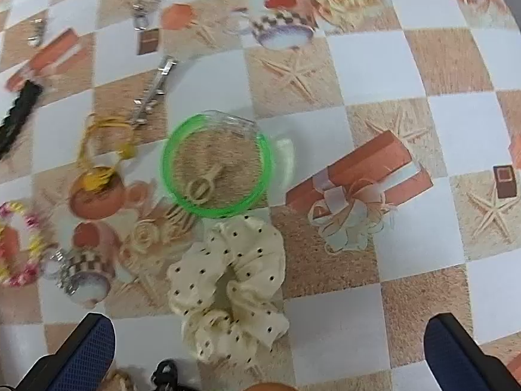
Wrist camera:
- If the cream dotted scrunchie is nudged a bit to the left in the camera view, does the horizontal gap between it and the black scalloped hair clip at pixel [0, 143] shrink?
Options: no | yes
- yes
- If the aim is to nudge the cream dotted scrunchie so it ends up further from the black scalloped hair clip, should the gripper contact the cream dotted scrunchie on its right or left side from the camera's perspective?
Options: right | left
- left
- If y grows downward from the top of the photo, does the cream dotted scrunchie have a bigger y than the black scalloped hair clip?
Options: yes | no
- yes
